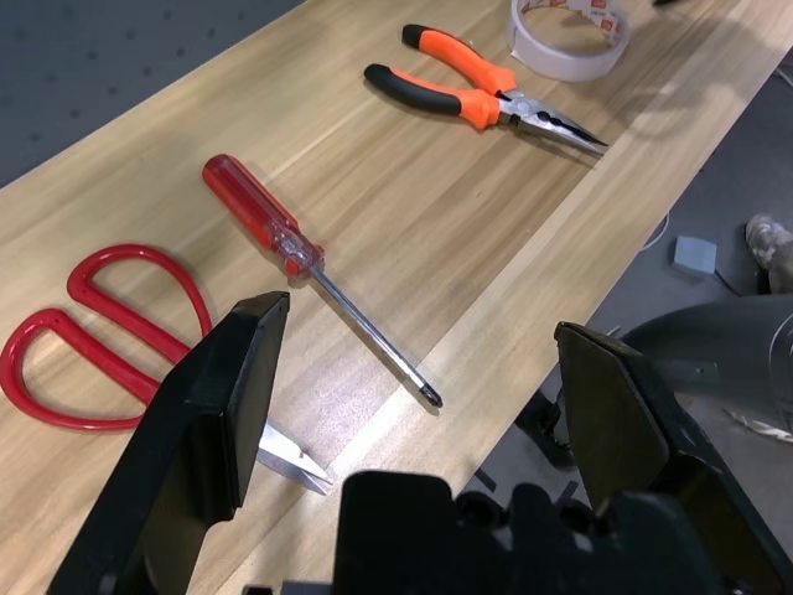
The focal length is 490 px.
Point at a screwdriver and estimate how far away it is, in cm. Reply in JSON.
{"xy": [274, 228], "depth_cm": 25.9}
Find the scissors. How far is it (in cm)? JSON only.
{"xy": [281, 455], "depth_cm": 22.0}
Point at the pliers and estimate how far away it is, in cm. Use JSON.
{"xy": [493, 104], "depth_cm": 30.6}
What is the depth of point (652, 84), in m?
0.327
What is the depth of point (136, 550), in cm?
6.1
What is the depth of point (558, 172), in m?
0.293
